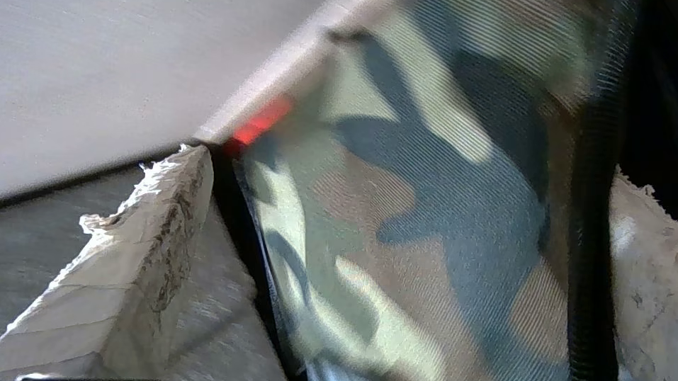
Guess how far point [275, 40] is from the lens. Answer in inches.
Roughly 14.9 in from the viewpoint.
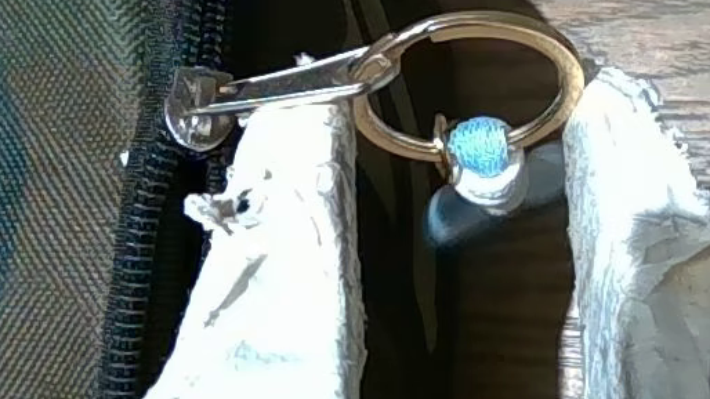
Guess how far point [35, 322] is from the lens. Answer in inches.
Roughly 6.1 in from the viewpoint.
